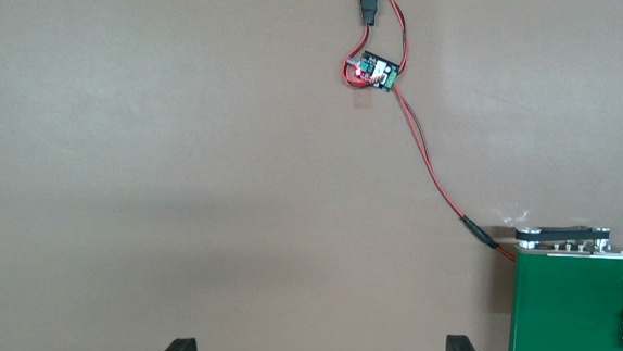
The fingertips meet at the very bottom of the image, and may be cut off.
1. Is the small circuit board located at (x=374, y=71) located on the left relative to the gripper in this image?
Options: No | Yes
No
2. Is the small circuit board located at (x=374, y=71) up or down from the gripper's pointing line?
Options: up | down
up
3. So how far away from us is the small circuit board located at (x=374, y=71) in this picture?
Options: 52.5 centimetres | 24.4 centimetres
52.5 centimetres
